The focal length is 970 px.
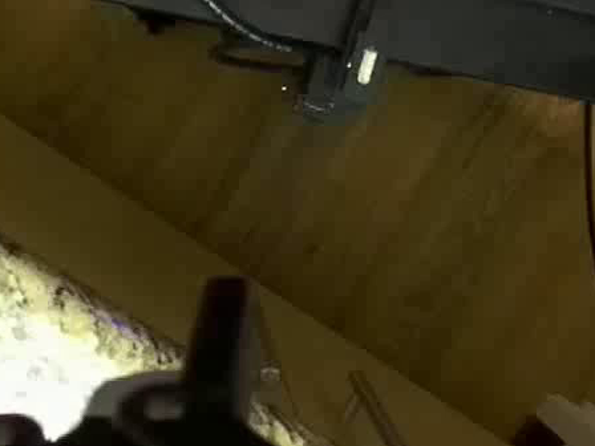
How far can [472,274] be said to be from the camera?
133.7 cm

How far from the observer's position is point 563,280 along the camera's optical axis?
4.434 feet

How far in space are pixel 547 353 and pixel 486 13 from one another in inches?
37.41

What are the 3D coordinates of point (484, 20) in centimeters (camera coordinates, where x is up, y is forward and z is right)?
(10.3, 48.9, 9.5)

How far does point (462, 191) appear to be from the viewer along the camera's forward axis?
1327 millimetres

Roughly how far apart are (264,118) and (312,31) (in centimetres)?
80.9

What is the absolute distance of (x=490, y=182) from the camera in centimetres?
133.0

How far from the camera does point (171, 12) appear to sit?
1.579 ft

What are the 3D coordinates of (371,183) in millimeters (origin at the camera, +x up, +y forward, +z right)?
(53, 1313, 100)

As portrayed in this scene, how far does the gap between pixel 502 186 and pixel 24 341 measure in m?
1.019

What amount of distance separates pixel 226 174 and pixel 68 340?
0.902 metres

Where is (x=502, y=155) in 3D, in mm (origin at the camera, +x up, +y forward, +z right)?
(93, 1329, 283)

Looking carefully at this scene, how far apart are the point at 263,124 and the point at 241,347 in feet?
3.832

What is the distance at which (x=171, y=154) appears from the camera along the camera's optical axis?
128.5 centimetres

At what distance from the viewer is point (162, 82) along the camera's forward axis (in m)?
1.275

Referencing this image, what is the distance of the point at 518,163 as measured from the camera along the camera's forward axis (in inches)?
52.43

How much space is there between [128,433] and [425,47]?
1.313 ft

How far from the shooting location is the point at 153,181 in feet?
4.217
